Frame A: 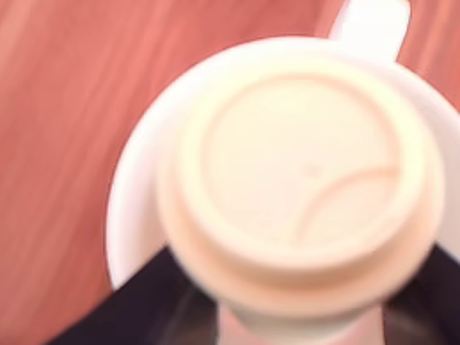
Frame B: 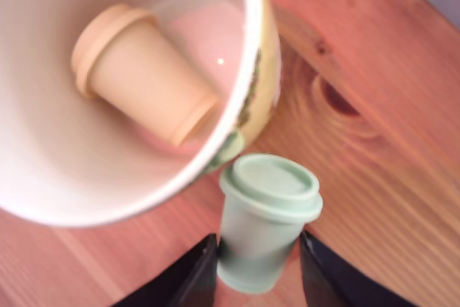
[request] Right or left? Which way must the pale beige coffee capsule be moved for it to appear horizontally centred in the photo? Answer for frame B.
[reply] Right
